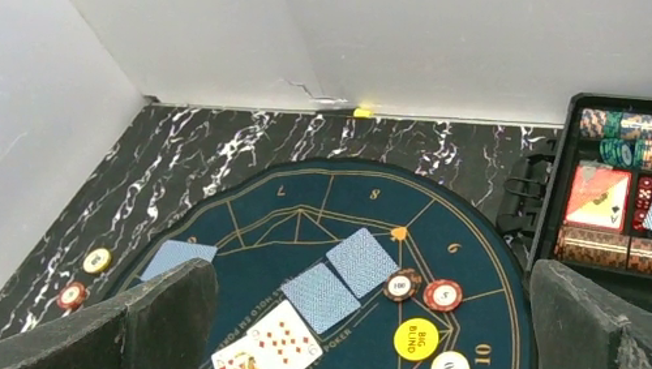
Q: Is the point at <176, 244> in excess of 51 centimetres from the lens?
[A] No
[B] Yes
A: [B]
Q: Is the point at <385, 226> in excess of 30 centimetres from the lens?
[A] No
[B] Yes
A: [B]
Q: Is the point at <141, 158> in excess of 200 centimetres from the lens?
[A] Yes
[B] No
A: [B]
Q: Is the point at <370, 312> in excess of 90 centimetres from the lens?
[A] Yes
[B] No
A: [B]
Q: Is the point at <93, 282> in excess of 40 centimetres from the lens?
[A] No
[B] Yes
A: [B]
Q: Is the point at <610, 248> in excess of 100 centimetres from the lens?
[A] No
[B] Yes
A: [A]
